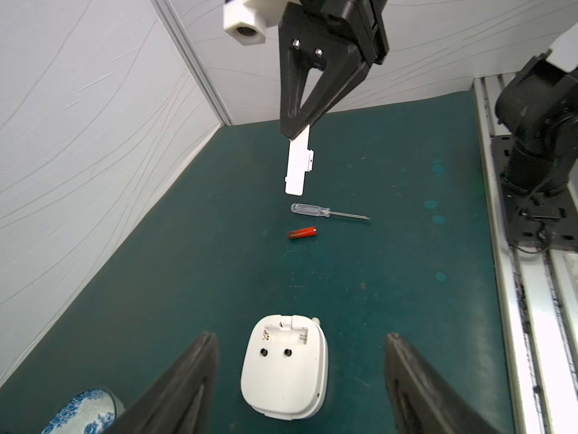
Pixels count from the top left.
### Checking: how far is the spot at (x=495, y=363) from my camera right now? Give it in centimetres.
around 22.9 centimetres

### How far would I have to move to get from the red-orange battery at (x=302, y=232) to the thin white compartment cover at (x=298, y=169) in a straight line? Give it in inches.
around 9.1 inches

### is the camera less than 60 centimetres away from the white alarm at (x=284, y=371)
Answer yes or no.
yes

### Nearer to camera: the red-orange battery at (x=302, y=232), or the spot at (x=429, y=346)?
the spot at (x=429, y=346)

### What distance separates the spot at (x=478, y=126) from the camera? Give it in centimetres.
around 42.4 centimetres

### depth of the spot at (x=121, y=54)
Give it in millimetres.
around 578 millimetres

